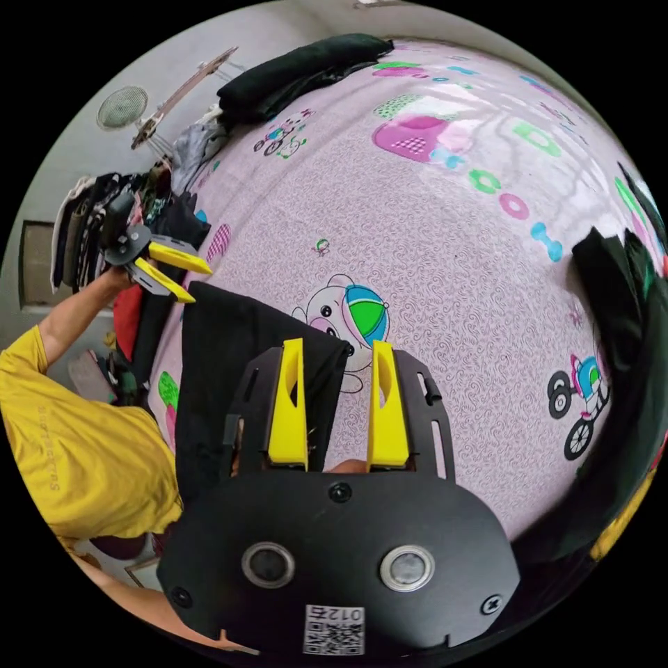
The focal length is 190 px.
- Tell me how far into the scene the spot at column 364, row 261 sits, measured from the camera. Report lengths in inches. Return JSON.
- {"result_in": 7.9}
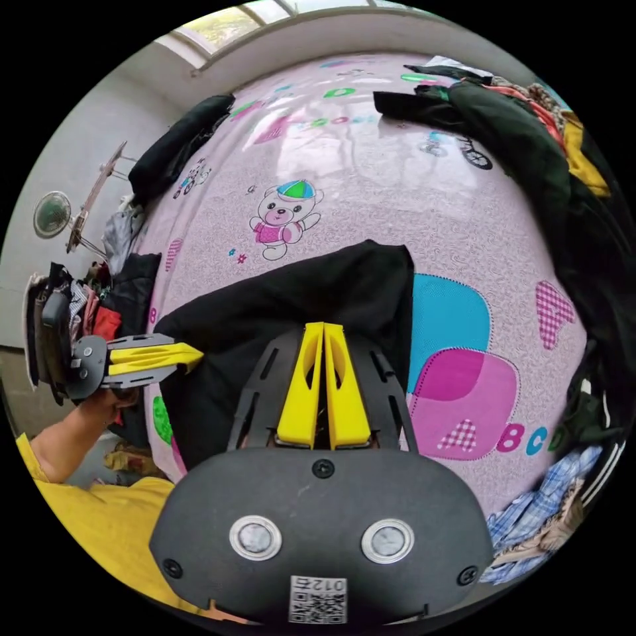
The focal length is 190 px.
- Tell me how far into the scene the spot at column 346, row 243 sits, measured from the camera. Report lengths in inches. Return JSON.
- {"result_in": 8.2}
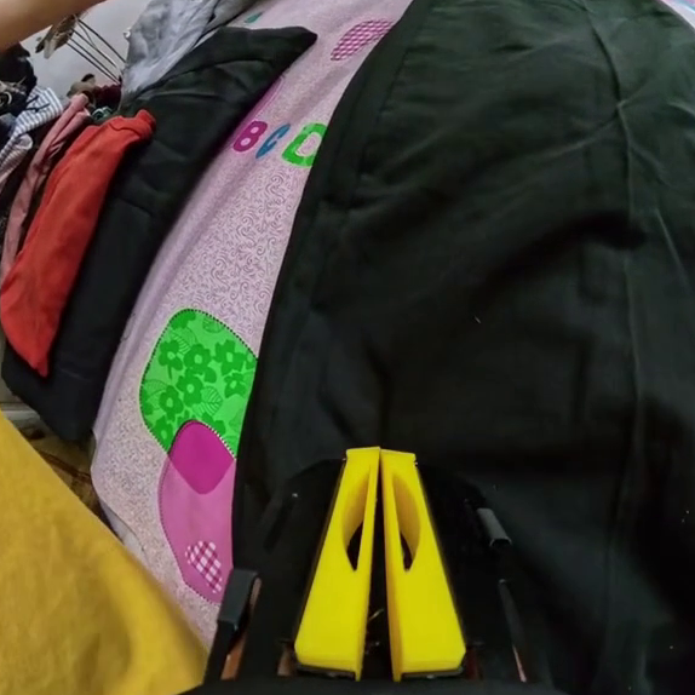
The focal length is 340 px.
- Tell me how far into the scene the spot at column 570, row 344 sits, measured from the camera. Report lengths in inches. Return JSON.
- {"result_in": 5.3}
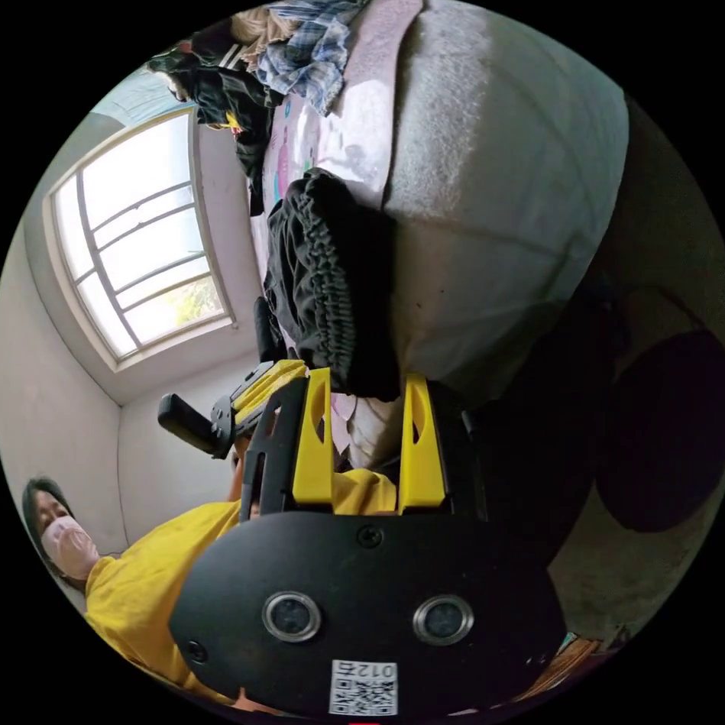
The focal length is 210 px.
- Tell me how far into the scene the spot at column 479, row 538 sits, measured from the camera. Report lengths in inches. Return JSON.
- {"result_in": 1.5}
